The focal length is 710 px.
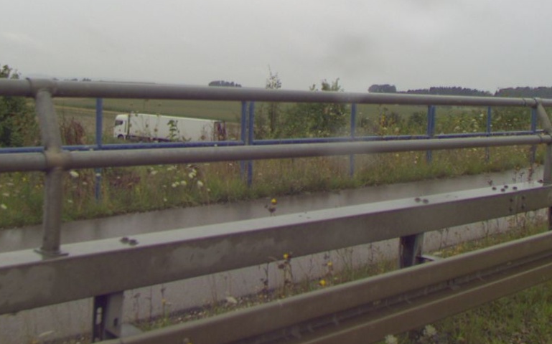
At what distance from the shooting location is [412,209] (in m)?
7.69

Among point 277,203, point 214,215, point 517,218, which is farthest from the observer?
point 277,203

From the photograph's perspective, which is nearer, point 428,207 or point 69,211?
point 69,211

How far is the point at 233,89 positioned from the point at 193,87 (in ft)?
1.97

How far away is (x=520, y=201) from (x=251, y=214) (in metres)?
2.83

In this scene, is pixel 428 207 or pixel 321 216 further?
pixel 428 207

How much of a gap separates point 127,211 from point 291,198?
2.17m

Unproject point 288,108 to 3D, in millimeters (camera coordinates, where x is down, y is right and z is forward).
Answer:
(-1766, 354, 20502)

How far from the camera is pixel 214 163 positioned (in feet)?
28.8

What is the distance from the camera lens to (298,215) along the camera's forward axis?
707 centimetres

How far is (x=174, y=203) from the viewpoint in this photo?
7.43m

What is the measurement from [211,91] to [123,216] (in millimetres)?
1837

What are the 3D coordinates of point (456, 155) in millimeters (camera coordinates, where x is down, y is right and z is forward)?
(-289, 2952, 12134)

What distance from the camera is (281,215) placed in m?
7.05

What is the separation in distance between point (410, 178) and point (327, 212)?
11.4 feet

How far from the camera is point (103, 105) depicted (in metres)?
6.81

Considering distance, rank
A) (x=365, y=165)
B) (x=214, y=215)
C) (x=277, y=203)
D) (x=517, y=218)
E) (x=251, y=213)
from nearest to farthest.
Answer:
(x=517, y=218) → (x=214, y=215) → (x=251, y=213) → (x=277, y=203) → (x=365, y=165)

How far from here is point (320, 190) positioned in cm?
877

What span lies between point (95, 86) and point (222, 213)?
1.71m

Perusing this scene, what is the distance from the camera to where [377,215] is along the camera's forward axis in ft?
23.2

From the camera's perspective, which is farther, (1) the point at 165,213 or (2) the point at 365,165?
(2) the point at 365,165

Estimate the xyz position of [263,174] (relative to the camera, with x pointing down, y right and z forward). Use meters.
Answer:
(0.03, -0.16, 8.70)

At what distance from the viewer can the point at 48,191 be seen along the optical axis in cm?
719
